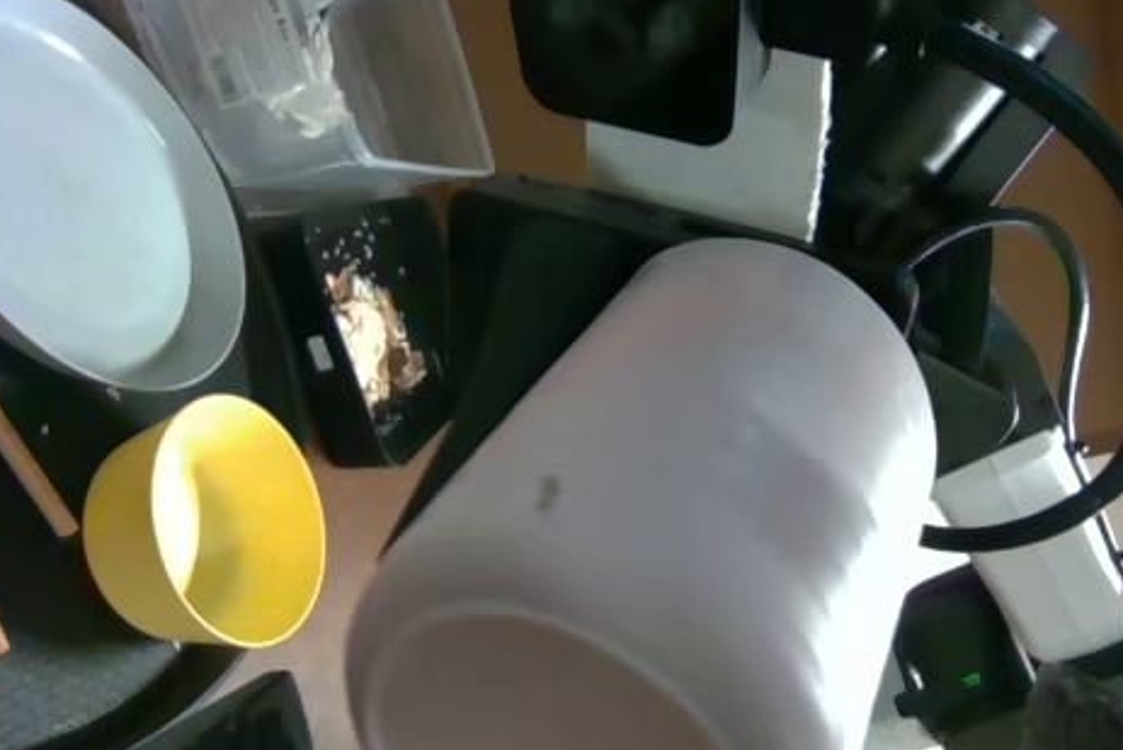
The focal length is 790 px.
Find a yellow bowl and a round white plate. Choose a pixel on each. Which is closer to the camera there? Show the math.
Yellow bowl: at (202, 518), depth ≈ 40.1 cm
Round white plate: at (64, 209), depth ≈ 36.0 cm
Compare the depths: 36.0 < 40.1
Answer: round white plate
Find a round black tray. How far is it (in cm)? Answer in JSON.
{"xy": [8, 722], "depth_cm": 28.6}
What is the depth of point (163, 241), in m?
0.419
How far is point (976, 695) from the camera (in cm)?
41.5
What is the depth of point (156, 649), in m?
0.358
